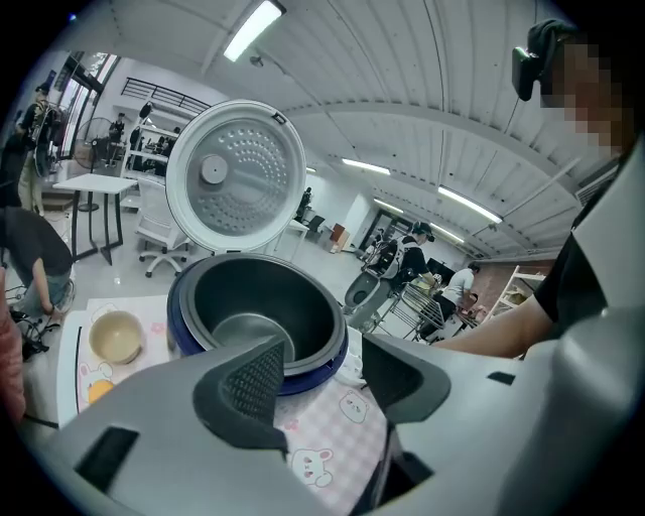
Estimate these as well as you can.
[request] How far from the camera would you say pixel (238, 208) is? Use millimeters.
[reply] Approx. 252 millimeters.
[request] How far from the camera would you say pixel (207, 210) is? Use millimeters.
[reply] Approx. 206 millimeters.
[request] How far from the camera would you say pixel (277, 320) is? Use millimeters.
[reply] Approx. 327 millimeters.
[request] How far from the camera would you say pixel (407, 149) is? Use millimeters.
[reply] Approx. 2212 millimeters.
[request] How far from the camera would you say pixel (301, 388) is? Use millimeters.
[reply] Approx. 136 millimeters.
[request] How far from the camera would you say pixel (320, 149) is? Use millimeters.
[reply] Approx. 4058 millimeters.
